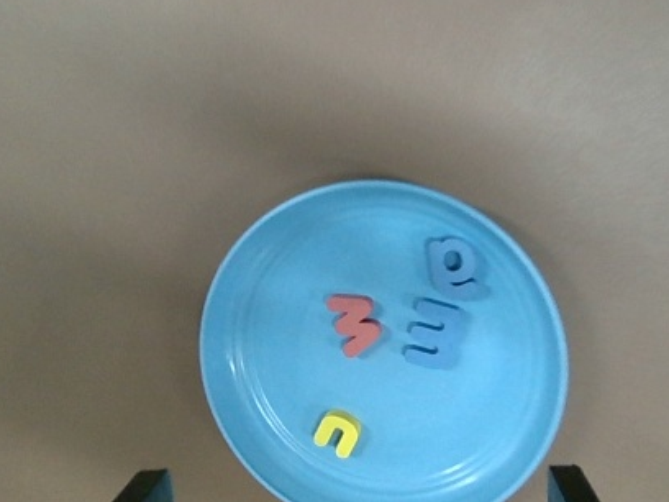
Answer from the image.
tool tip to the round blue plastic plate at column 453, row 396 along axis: 18.2 cm
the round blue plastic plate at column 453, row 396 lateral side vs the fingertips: right
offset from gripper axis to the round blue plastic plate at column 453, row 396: right: 4.0 cm, then down: 4.6 cm
